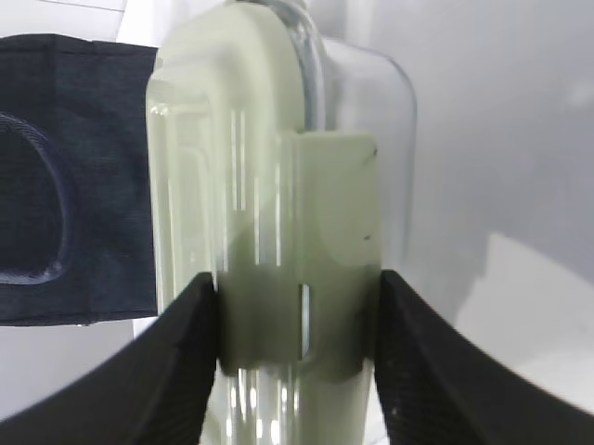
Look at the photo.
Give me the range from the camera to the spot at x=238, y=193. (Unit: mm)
101 mm
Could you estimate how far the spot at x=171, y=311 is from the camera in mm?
94 mm
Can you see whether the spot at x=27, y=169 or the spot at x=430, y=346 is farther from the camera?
the spot at x=27, y=169
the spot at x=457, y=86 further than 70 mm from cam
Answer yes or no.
yes
